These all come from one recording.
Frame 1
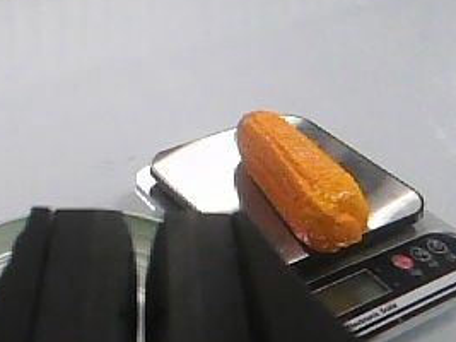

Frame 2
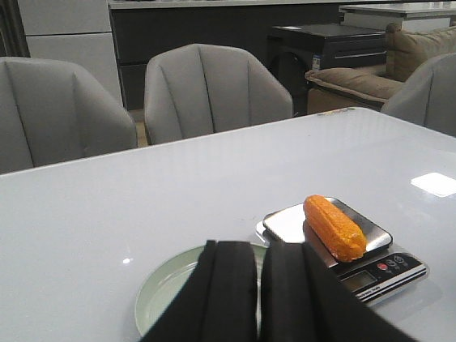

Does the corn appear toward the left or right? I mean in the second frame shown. right
